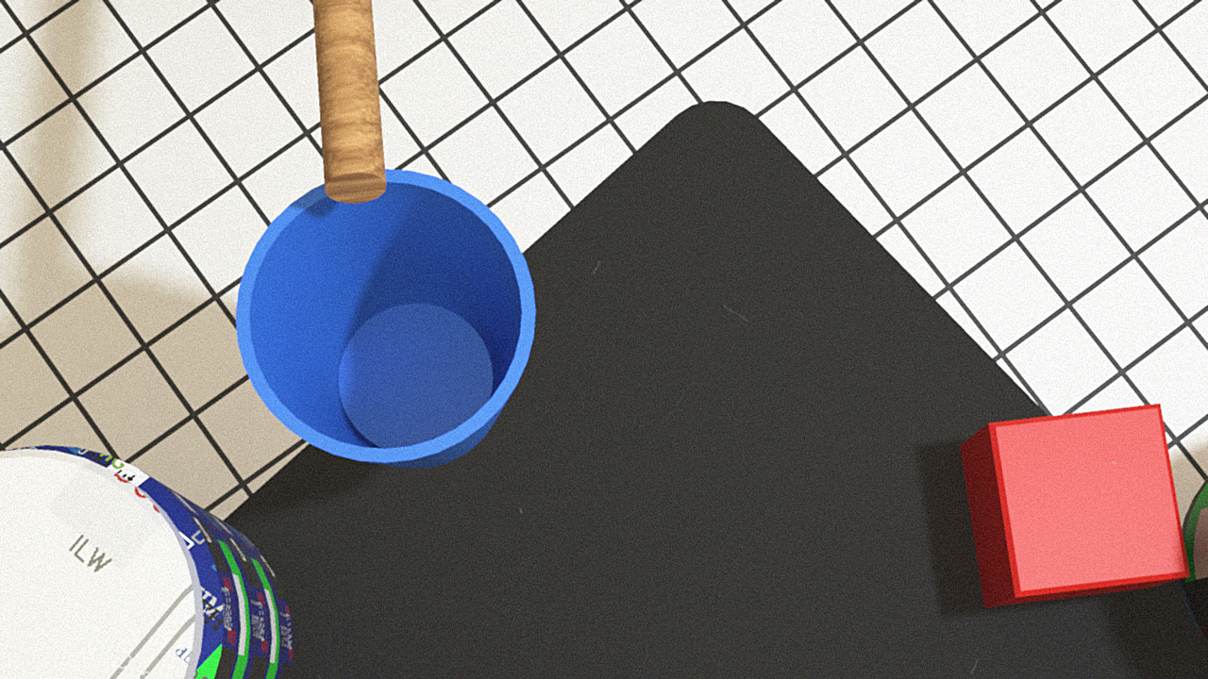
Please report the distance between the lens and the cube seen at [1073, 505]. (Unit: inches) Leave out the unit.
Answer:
22.5
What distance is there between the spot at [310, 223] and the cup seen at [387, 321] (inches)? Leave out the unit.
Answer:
3.1
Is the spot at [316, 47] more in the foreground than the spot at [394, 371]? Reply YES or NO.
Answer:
YES
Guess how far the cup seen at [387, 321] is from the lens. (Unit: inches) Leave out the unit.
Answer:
21.8
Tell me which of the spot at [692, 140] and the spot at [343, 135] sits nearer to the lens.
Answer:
spot at [343, 135]
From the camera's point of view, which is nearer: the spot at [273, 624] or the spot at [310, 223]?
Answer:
spot at [310, 223]
